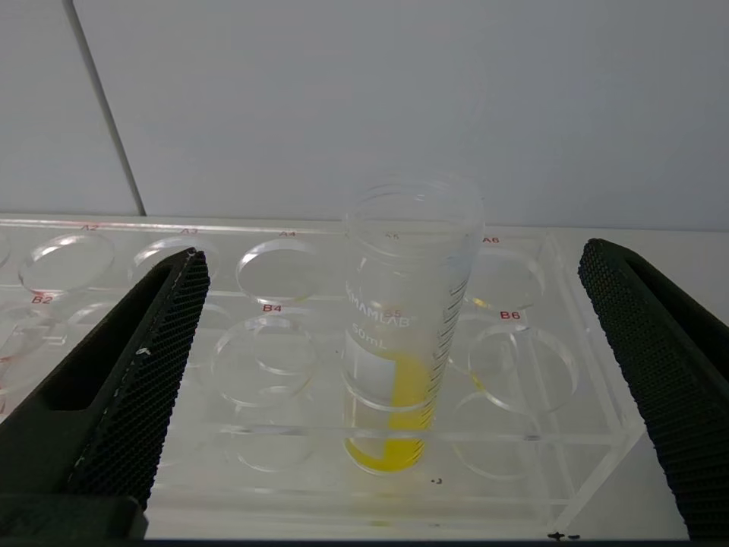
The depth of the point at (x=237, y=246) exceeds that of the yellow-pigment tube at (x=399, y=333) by 5.4 inches.
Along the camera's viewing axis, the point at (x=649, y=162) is 10.8 inches out.
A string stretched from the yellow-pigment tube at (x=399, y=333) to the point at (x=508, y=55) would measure 7.1 inches.
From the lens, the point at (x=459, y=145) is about 10.6 inches away.
